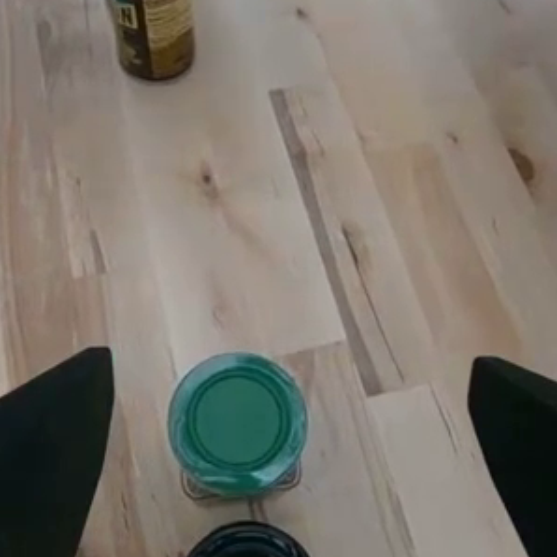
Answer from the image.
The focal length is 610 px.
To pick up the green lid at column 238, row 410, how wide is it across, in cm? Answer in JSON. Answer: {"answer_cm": 4.3}
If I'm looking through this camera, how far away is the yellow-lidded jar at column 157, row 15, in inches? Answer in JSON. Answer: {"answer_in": 12.9}
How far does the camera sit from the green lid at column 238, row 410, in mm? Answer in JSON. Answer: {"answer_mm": 196}
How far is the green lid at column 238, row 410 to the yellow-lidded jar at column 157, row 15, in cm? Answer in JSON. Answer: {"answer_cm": 23.0}
